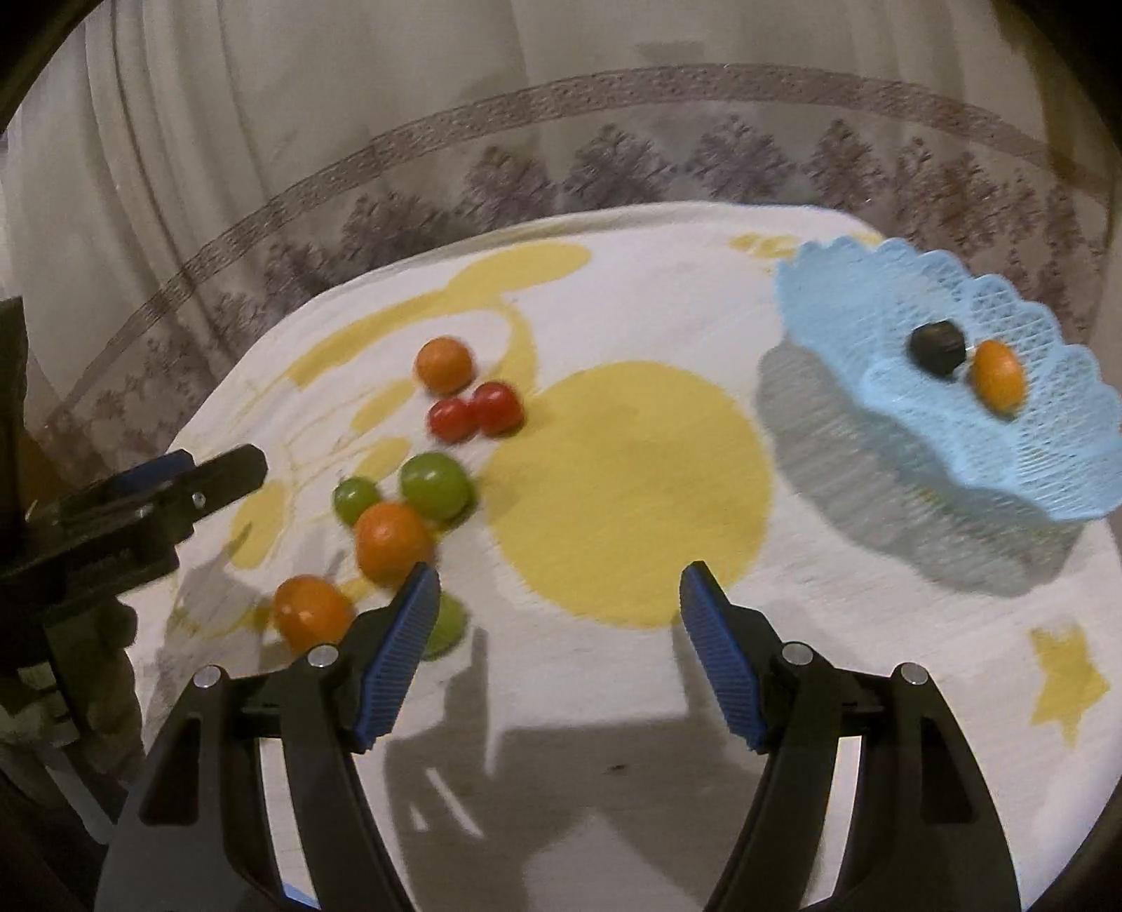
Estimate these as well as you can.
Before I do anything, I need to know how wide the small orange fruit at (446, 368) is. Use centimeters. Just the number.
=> 4
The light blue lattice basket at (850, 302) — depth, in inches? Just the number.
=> 8
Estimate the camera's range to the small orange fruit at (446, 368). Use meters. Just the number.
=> 0.27
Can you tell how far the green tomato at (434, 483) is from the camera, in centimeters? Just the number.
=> 19
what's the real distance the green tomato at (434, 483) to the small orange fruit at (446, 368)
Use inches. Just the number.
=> 4
